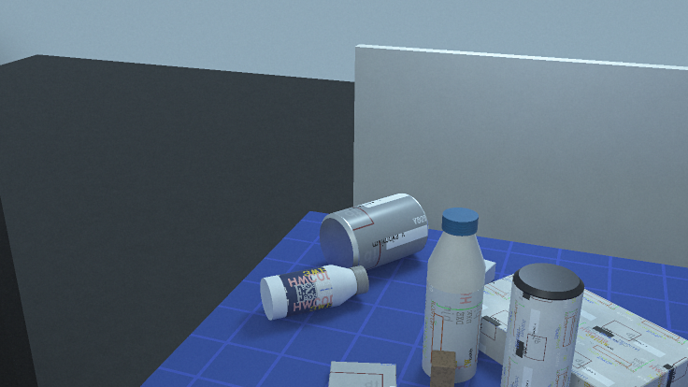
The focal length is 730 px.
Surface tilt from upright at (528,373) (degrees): 0
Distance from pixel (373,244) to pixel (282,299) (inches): 5.2
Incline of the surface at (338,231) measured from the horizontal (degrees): 90
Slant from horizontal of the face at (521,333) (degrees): 90
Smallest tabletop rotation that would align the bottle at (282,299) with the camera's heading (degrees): 67
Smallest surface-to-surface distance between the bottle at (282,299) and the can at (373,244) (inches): 0.3
